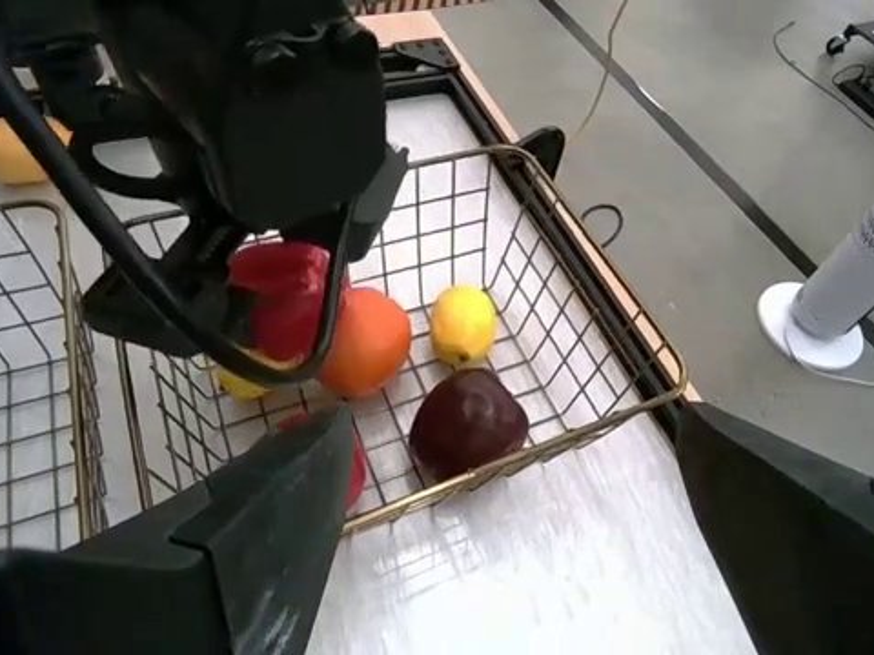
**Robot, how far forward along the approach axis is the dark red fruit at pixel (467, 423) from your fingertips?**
Counting only the direction the gripper points, the dark red fruit at pixel (467, 423) is ahead of the jaw tips by 22.7 centimetres.

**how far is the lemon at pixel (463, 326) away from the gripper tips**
The straight-line distance between the gripper tips and the lemon at pixel (463, 326) is 32.6 centimetres.

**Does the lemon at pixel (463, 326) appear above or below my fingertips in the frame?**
The lemon at pixel (463, 326) appears above the fingertips in the frame.

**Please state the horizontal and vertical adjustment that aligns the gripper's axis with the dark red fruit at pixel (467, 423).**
In the gripper's frame, pointing the fingers straight at the dark red fruit at pixel (467, 423) calls for a shift of 0.9 centimetres left and 12.4 centimetres down.

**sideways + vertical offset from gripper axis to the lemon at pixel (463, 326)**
The in-plane displacement from the gripper axis to the lemon at pixel (463, 326) amounts to 1.2 centimetres left and 9.2 centimetres down.

